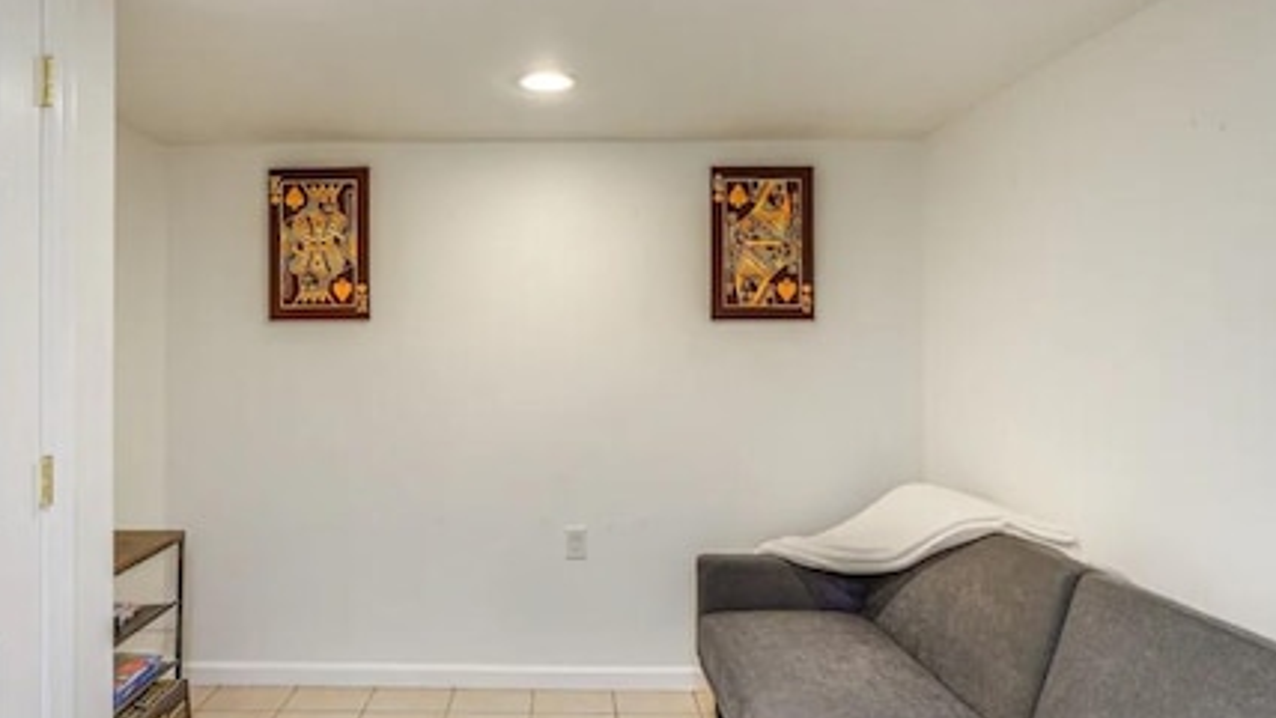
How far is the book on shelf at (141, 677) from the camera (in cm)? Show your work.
Opposite edges: (120, 652), (120, 712)
Real span ≈ 16.1 cm
Span in the image = 712 − 652 = 60 px
Focal length ≈ 790 px
Depth = focal length × real span ÷ span in the image = 790 × 16.1 ÷ 60 = 212.0 cm
